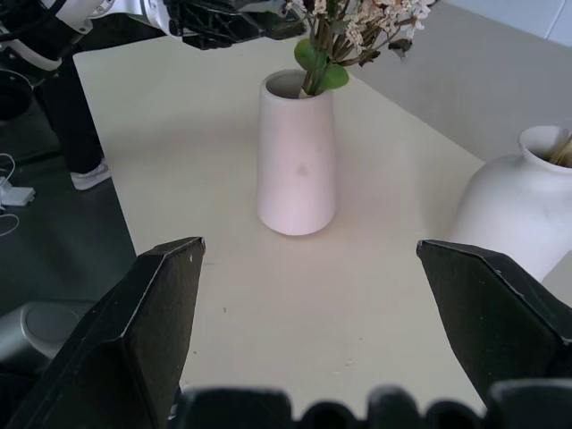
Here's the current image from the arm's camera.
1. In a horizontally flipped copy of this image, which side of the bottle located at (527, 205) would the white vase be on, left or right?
right
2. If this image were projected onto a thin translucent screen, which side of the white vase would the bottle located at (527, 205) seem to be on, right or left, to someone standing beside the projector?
right
